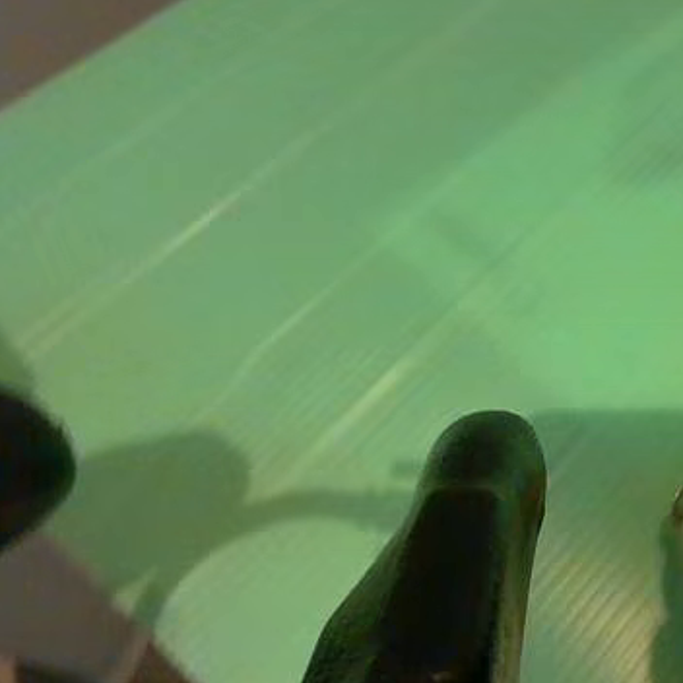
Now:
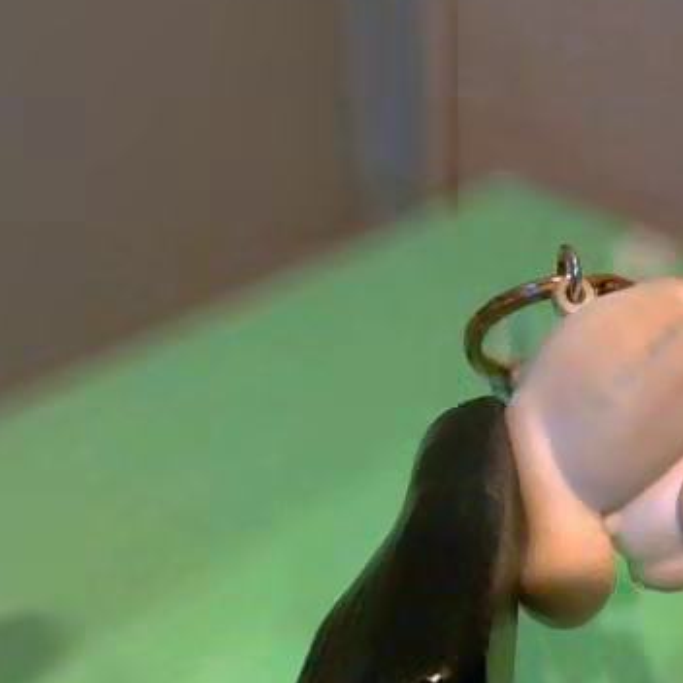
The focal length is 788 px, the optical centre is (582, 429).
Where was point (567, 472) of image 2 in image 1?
out of view
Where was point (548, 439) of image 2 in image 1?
out of view
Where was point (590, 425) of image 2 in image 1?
out of view
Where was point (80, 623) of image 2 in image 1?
[385, 188]
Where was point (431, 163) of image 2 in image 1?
out of view
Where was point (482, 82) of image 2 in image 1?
out of view
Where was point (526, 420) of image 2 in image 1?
moved
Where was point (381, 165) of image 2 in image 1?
out of view
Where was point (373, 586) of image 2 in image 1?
on the gripper
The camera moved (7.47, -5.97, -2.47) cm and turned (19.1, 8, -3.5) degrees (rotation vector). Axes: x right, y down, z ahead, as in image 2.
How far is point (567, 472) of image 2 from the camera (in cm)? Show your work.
Match in image 1: out of view, so can't triangulate
Estimated depth ~ 8.7 cm
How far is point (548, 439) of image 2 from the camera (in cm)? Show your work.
Match in image 1: out of view, so can't triangulate
Estimated depth ~ 8.7 cm
